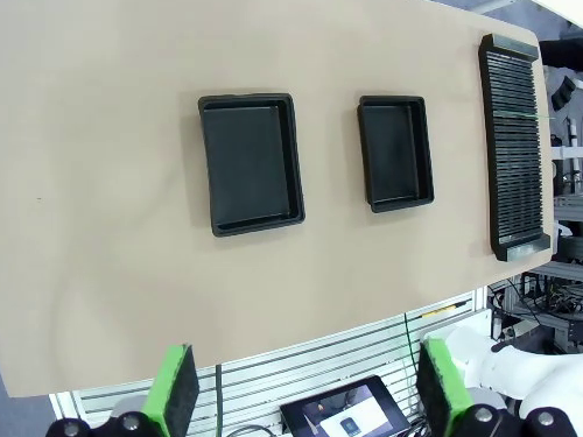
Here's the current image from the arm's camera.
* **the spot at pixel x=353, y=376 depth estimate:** 87.9 cm
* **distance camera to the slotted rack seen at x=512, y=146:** 81.5 cm
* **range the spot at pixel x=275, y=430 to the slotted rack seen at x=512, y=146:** 79.3 cm
